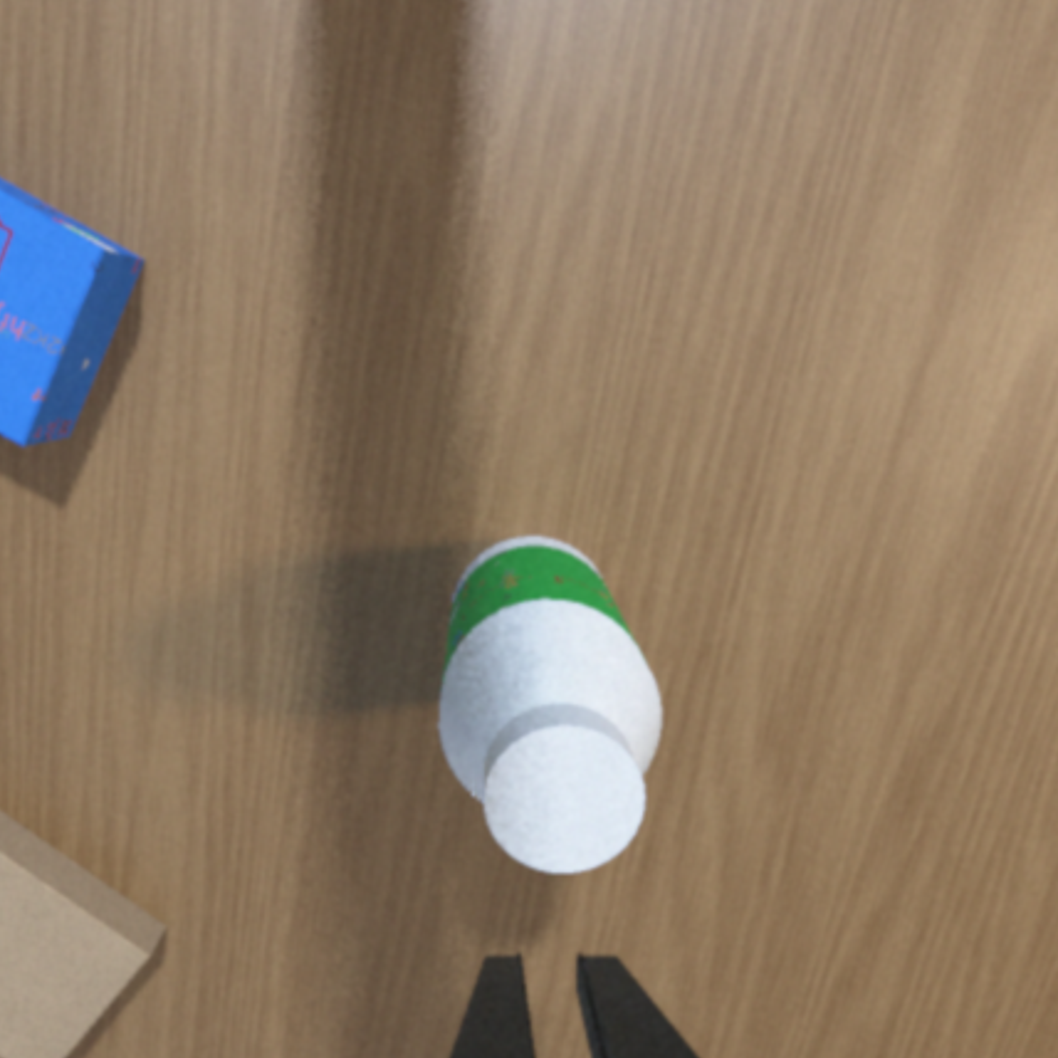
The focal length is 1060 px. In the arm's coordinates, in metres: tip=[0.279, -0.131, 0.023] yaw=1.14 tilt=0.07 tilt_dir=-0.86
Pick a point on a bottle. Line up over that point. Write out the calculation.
Bottle: at (547, 705)
Where the gripper would land: (527, 768)
Gap right in the picture ≈ 0.004 m
Gap up in the picture ≈ 0.008 m
Picture right, in the arm's axes = (cos(yaw), sin(yaw)) = (cos(1.14), sin(1.14)) = (0.418, 0.909)
Picture up, in the arm's axes = (-sin(yaw), cos(yaw)) = (-0.909, 0.418)
Move = gap right · picture right + gap up · picture up = 0.004 · (0.418, 0.909) + 0.008 · (-0.909, 0.418) = (-0.006, 0.007) m
Target = tip + move = (0.279, -0.131) + (-0.006, 0.007) = (0.273, -0.124) m
Length of the move = √((-0.006)² + 0.007²) = 0.009 m
Lined up already (within 0.02 m)? 0.009 < 0.02, so yes
